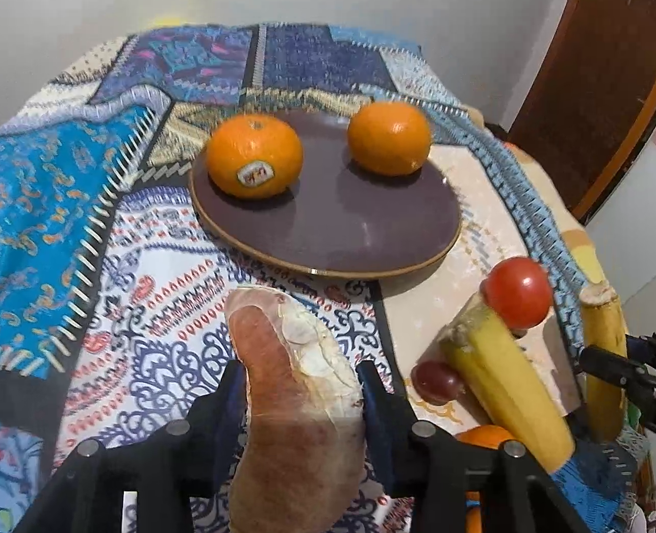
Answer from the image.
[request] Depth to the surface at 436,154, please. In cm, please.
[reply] Roughly 30.4 centimetres
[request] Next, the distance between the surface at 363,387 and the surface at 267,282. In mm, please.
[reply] Roughly 86 millimetres
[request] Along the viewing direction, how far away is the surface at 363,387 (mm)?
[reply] Roughly 102 millimetres
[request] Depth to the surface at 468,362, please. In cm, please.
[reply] Roughly 12.9 centimetres
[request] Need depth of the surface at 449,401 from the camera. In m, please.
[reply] Roughly 0.140 metres
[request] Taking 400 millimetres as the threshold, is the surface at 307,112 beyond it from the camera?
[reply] No
